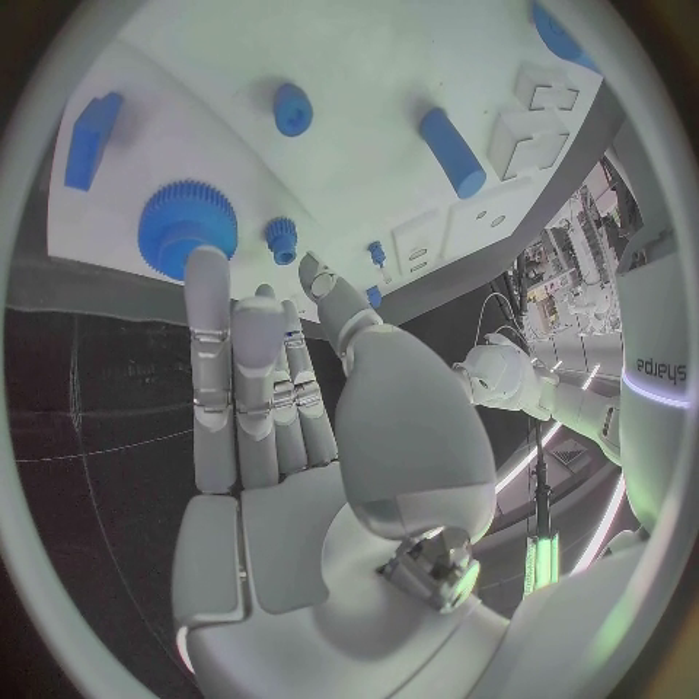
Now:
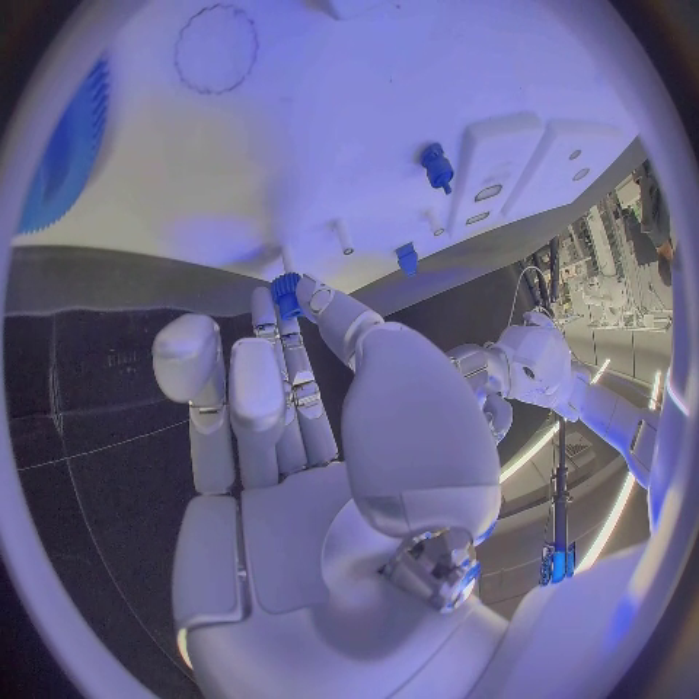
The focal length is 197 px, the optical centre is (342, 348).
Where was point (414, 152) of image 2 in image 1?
[363, 247]
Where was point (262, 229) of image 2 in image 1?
[286, 286]
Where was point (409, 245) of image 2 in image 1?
[375, 287]
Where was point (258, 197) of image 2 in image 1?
[287, 273]
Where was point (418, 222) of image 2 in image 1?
[376, 274]
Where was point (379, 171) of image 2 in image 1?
[346, 257]
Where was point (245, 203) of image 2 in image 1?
[280, 276]
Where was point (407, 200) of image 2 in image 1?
[365, 266]
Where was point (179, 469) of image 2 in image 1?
[187, 472]
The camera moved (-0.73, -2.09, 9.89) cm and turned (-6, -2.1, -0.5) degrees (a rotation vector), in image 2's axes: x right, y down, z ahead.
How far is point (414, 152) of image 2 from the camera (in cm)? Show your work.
In image 1: (363, 247)
Lens distortion: too large to triangulate
Depth ≈ 7.5 cm
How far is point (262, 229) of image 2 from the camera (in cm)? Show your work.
In image 1: (286, 286)
Lens distortion: too large to triangulate
Depth ≈ 9.8 cm
